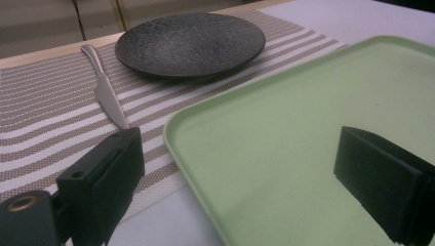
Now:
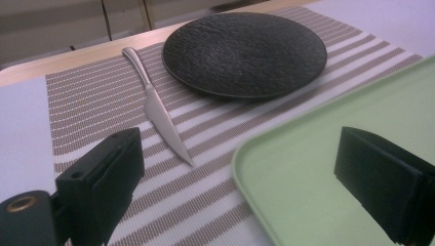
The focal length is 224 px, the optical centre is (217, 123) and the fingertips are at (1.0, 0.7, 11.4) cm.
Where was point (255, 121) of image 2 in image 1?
[196, 98]
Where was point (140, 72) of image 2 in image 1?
[95, 64]
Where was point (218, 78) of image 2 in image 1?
[165, 65]
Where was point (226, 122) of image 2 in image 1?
[169, 100]
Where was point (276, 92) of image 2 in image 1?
[214, 72]
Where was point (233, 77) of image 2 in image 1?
[180, 64]
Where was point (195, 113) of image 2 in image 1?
[142, 95]
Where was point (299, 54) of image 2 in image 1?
[242, 44]
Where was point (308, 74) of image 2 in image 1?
[247, 57]
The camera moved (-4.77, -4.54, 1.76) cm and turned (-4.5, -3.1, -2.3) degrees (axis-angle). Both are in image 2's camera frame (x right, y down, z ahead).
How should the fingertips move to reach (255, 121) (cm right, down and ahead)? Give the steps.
Same point in image 1: (196, 98)
Lens distortion: small
Corrected for the turn = (196, 98) rotated by (4.5, 3.1, 2.3) degrees = (209, 80)
Shift in x = 209 - 255 = -46 px
Pixels from centre = 209 - 217 = -8 px
Depth = (focal length * move right - pixels from centre * move ahead) / shift = (224 * (-4.77) - (-8) * 1.76) / (-46) = (-1068.48 - (-14.08)) / (-46) = -1054.4 / (-46) = 22.9 cm
Right of the camera = (x - centre x) * depth / focal length = (255 - 217) * 22.9 / 224 = 3.9 cm
Down from the camera = (y - centre y) * depth / focal length = (121 - 123) * 22.9 / 224 = -0.2 cm
From the fingertips = (right, down, depth) - fingertips = (3.9, -0.2, 22.9) - (1.0, 0.7, 11.4) = (2.9, -0.9, 11.5) cm
Is that point where the fingertips would close? no
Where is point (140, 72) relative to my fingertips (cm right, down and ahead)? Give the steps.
Same point in image 1: (95, 64)
Lens distortion: small
Corrected for the turn = (95, 64) rotated by (4.5, 3.1, 2.3) degrees = (110, 42)
Shift in x = 110 - 140 = -30 px
Pixels from centre = 110 - 217 = -107 px
Depth = (focal length * move right - pixels from centre * move ahead) / shift = (224 * (-4.77) - (-107) * 1.76) / (-30) = (-1068.48 - (-188.32)) / (-30) = -880.16 / (-30) = 29.3 cm
Right of the camera = (x - centre x) * depth / focal length = (140 - 217) * 29.3 / 224 = -10.1 cm
Down from the camera = (y - centre y) * depth / focal length = (72 - 123) * 29.3 / 224 = -6.7 cm
From the fingertips = (right, down, depth) - fingertips = (-10.1, -6.7, 29.3) - (1.0, 0.7, 11.4) = (-11.1, -7.4, 17.9) cm
Is that point where the fingertips would close? no
